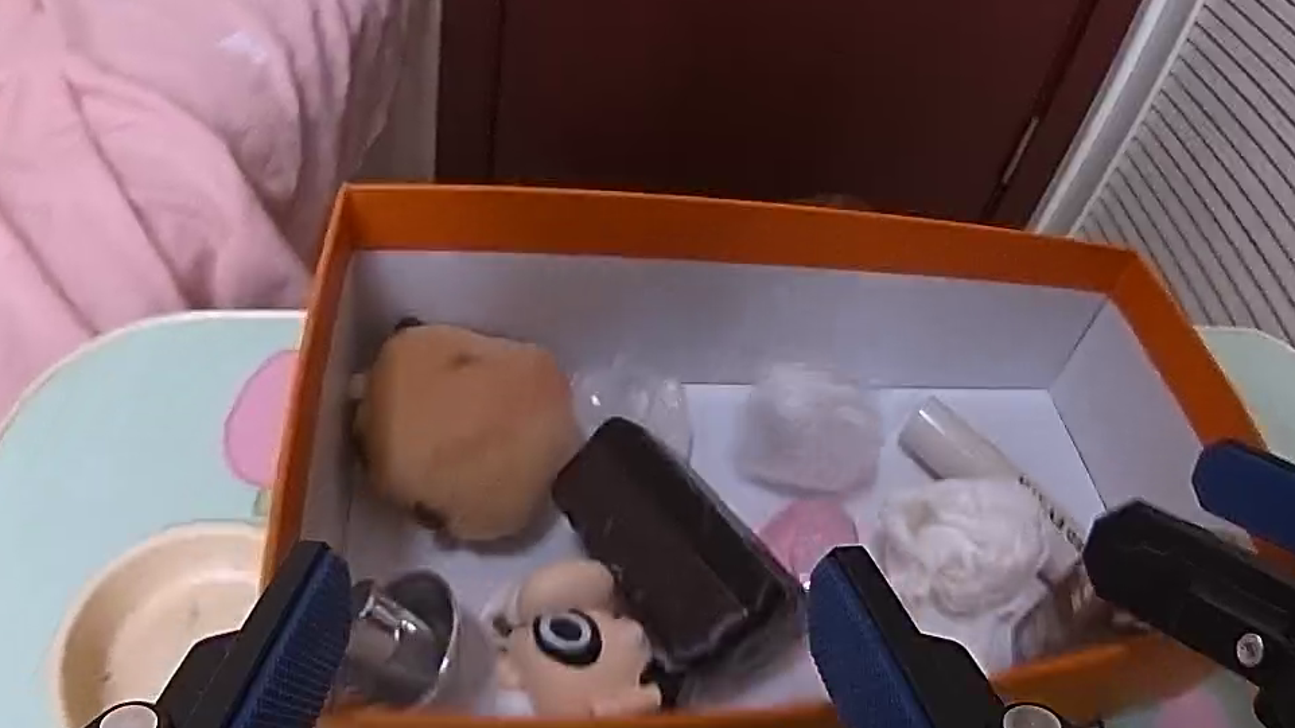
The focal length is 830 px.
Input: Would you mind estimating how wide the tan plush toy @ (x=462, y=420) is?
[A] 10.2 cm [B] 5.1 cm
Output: B
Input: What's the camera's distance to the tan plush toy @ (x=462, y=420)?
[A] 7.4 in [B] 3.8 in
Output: A
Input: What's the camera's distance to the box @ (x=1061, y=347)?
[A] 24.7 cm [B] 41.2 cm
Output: A
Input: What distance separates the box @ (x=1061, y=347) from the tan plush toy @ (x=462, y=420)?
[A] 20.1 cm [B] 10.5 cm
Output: A
